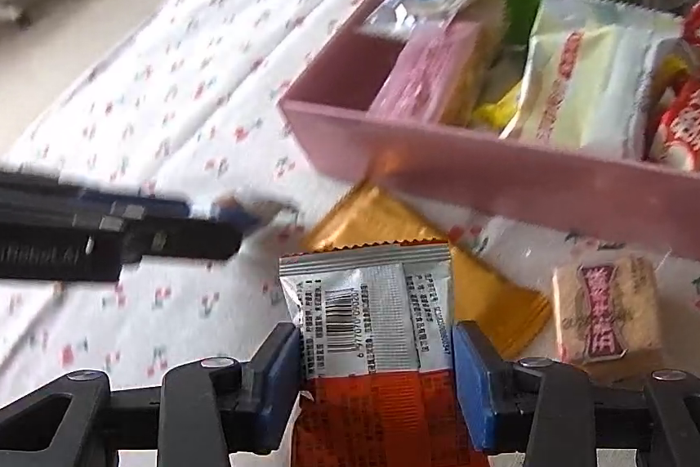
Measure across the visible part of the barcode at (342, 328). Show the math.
Physical span ≈ 1.4 cm
Opposite edges: (342, 289), (342, 351)
Apparent span = 351 − 289 = 62 px
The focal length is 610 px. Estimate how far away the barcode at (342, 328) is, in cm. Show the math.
Distance = focal length × physical span ÷ apparent span = 610 × 1.4 ÷ 62 = 13.8 cm
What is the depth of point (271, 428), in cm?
9.1
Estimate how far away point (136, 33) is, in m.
0.500
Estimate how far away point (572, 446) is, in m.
0.069
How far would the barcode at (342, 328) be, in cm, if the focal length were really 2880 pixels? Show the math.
Distance = focal length × physical span ÷ apparent span = 2880 × 1.4 ÷ 62 = 65.0 cm
